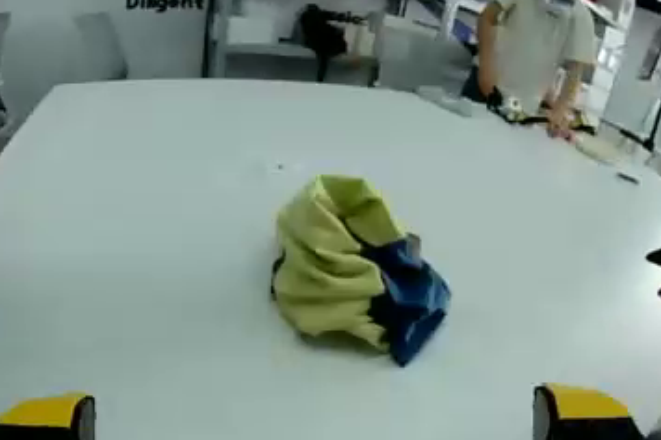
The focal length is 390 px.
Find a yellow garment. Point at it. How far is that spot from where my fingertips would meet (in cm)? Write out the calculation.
Where the fingertips would meet: at (301, 369), depth ~ 12.4 cm
Yellow garment: at (327, 284), depth ~ 32.8 cm
Ahead = object depth - fingertip depth = 32.8 - 12.4 = 20.4 cm
Right of the fingertips ~ 1.8 cm
Down from the fingertips ~ 0.6 cm
Total distance = sqrt(ahead**2 + right**2 + down**2) = sqrt(20.4**2 + 1.8**2 + 0.6**2) = 20.5 cm
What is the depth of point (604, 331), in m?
0.382
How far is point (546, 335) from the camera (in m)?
0.371
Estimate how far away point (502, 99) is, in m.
1.463
